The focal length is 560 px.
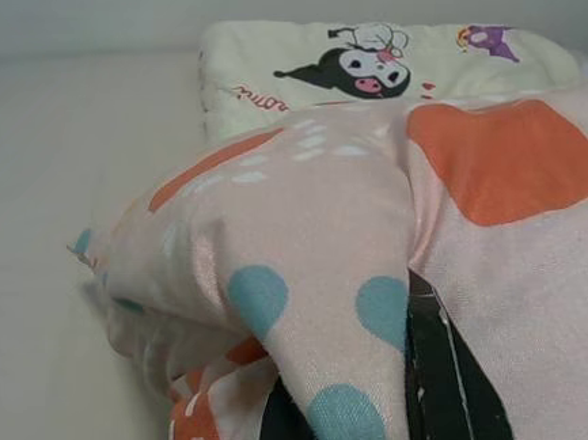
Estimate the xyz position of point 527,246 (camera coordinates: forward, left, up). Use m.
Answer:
(0.109, -0.047, -0.005)

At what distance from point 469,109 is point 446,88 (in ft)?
2.477

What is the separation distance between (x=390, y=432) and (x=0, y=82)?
1012mm

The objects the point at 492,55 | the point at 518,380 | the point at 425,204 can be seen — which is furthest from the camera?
the point at 492,55

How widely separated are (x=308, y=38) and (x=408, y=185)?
869mm

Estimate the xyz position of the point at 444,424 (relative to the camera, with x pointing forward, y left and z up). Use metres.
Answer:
(0.065, -0.018, -0.025)

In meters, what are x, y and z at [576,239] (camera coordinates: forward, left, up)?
(0.109, -0.057, -0.004)

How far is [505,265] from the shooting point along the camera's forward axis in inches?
4.22

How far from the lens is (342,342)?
7.4cm

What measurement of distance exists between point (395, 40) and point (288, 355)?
3.108ft

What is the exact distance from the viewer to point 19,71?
0.946 meters

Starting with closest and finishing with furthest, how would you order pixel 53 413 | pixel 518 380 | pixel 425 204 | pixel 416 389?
pixel 416 389, pixel 518 380, pixel 425 204, pixel 53 413

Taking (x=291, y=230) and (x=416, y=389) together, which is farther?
(x=291, y=230)

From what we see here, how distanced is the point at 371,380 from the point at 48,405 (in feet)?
1.627

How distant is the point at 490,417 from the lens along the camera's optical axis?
0.067 metres

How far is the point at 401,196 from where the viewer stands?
0.362 ft

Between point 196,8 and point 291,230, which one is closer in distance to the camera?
point 291,230

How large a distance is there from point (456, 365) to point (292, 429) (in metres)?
0.023

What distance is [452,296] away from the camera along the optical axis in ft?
0.339

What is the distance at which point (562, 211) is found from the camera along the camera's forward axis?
115mm

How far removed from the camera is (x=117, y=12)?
971mm

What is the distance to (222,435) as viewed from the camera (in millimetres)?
123
